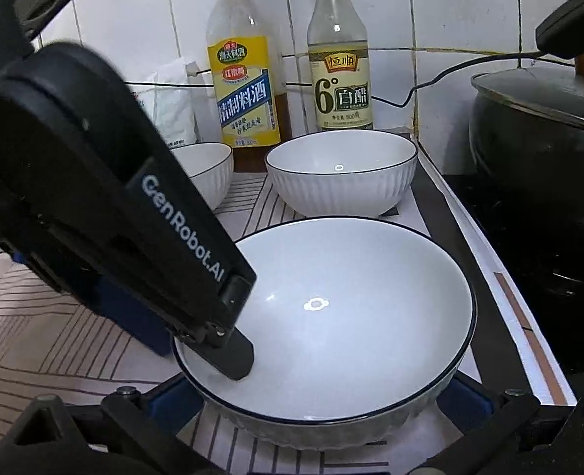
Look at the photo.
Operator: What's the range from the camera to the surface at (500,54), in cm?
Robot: 39.9 cm.
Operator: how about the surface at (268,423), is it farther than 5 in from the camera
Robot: nope
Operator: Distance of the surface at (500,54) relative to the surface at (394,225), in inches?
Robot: Best guess: 16.3 in.
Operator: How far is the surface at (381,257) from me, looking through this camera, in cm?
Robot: Roughly 16.6 cm from the viewpoint.
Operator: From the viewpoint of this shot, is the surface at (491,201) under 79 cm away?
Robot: yep
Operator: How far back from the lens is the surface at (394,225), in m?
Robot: It's about 0.163 m away.
